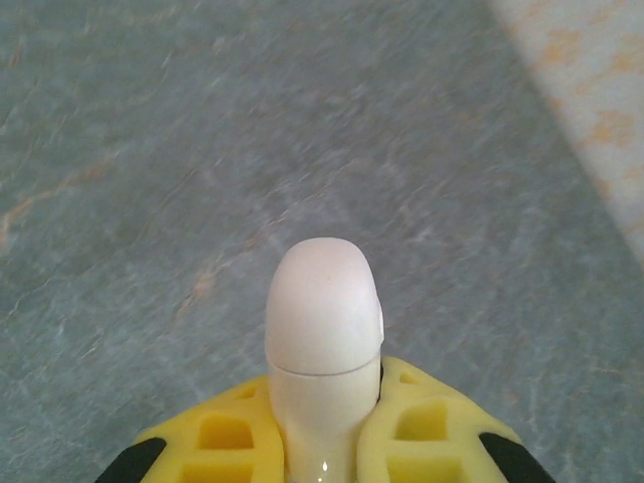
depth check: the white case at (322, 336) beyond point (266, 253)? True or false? False
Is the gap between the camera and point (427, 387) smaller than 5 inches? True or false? True
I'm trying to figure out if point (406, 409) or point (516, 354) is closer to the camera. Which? Point (406, 409)
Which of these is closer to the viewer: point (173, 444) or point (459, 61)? Point (173, 444)
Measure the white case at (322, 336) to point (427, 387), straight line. 1.0 inches
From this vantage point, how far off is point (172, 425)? 2.6 inches
